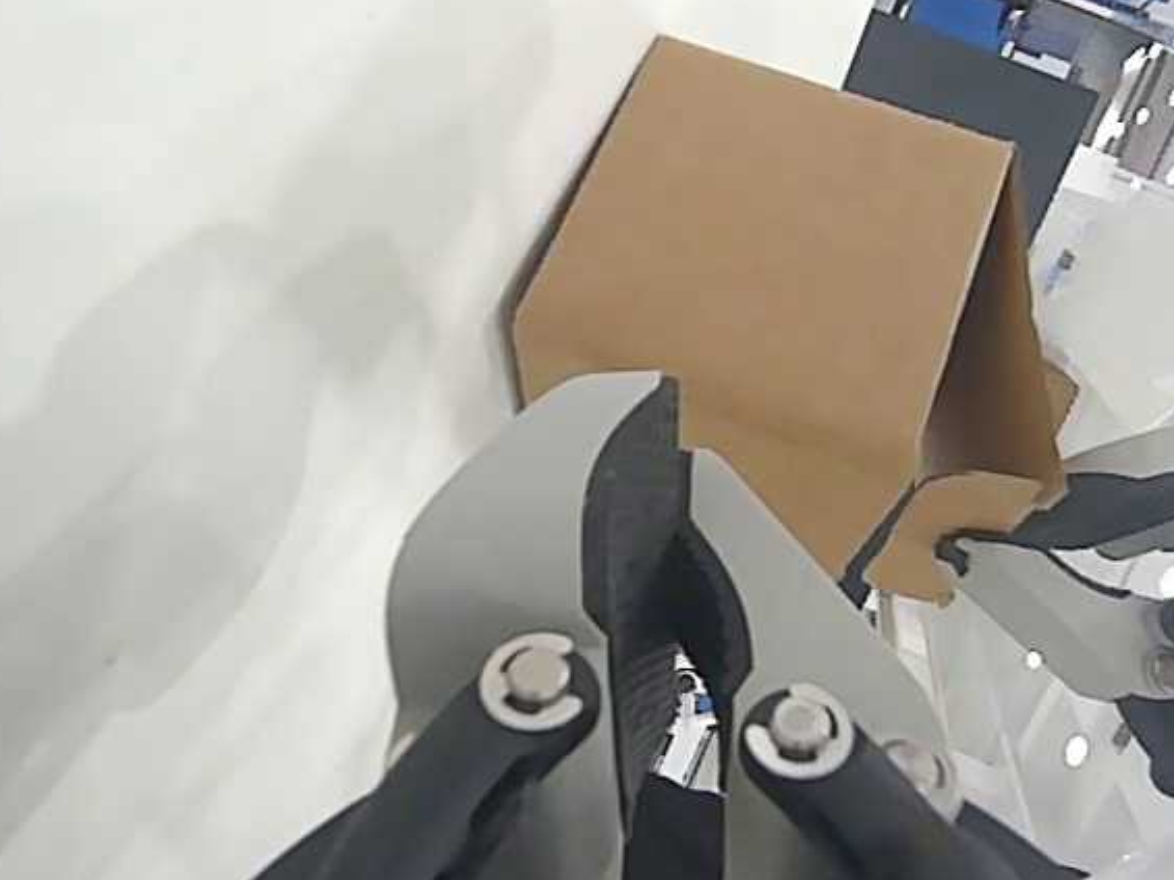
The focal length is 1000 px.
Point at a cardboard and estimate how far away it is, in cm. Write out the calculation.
Position in the image: (824, 262)
Edge pixels: (578, 184), (1052, 428)
Size in the image = √((1052 − 578)² + (428 − 184)²) = 533 px
Physical size ≈ 11.1 cm
Depth = focal length × physical size / size in the image = 1000 × 11.1 / 533 = 20.8 cm
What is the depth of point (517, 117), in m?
0.165
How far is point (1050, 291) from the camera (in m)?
1.248
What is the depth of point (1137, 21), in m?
6.967
